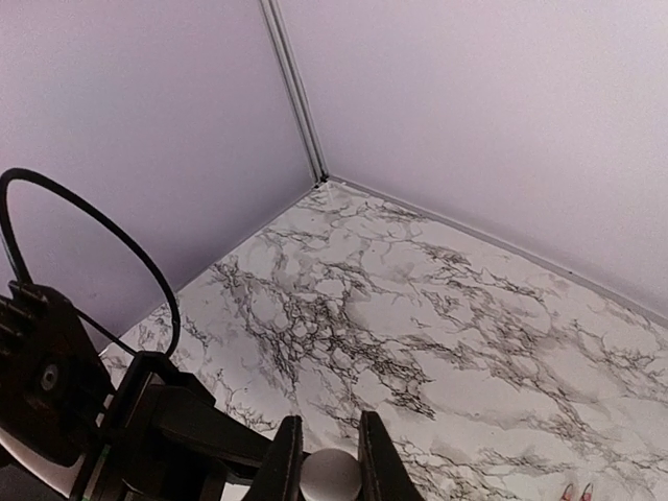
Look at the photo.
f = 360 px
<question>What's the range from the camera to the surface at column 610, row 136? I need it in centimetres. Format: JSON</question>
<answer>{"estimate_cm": 35.3}</answer>
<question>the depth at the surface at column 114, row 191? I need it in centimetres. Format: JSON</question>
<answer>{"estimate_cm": 61.5}</answer>
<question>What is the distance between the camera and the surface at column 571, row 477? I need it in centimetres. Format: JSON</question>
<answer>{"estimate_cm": 29.5}</answer>
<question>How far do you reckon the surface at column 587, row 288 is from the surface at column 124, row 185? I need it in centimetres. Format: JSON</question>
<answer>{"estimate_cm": 85.3}</answer>
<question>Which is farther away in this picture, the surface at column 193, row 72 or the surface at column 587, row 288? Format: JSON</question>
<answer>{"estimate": "surface at column 193, row 72"}</answer>
